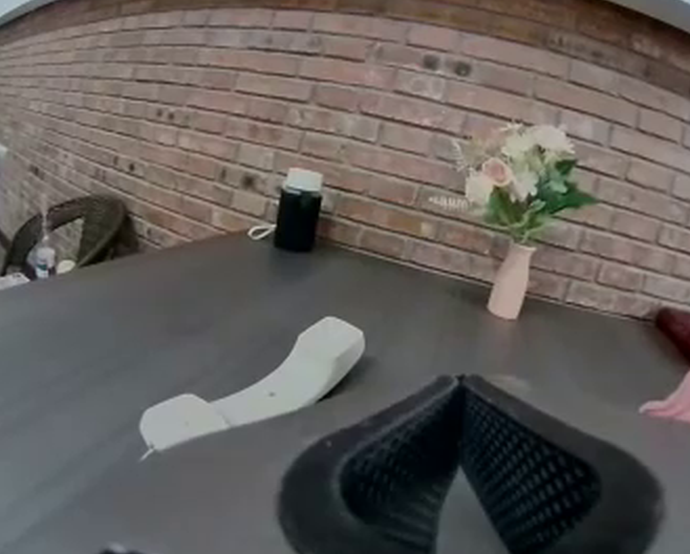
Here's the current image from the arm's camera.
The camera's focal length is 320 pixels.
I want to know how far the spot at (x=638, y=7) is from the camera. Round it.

0.29m

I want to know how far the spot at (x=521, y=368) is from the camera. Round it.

0.36m

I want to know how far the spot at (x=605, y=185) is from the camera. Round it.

0.48m

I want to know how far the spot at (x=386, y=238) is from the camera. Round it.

0.70m

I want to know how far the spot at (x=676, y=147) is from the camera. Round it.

0.39m

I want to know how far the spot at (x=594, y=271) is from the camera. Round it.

0.54m

